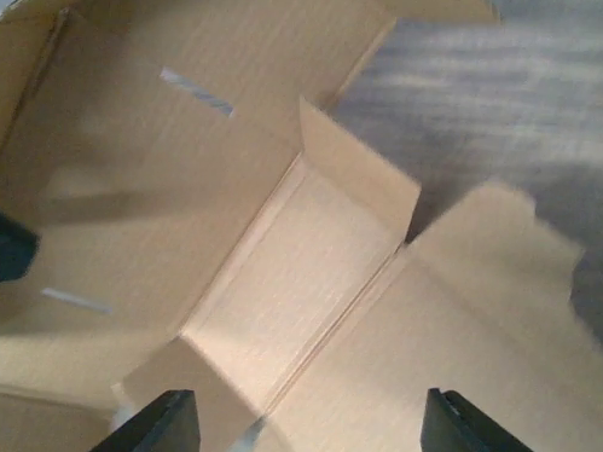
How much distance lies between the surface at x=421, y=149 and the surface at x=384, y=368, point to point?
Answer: 9.8 centimetres
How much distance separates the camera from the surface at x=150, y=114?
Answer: 18.2 centimetres
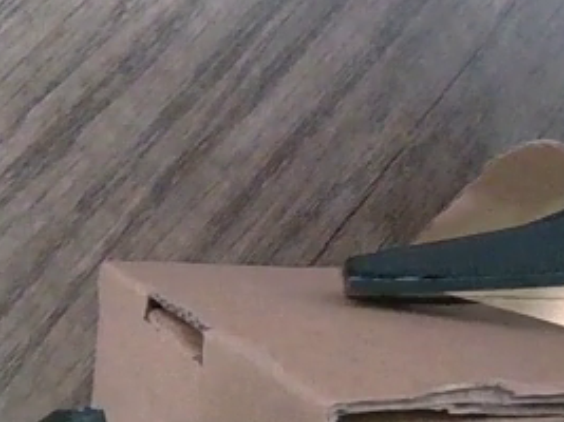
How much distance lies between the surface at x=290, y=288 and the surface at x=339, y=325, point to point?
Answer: 3.1 centimetres
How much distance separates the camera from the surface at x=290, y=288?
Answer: 15.0 centimetres
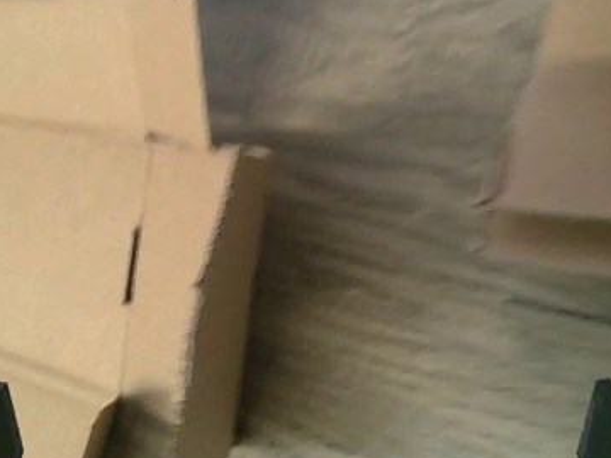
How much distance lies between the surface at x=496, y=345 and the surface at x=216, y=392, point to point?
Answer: 8.6 centimetres
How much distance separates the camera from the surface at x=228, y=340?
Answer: 21.4 centimetres
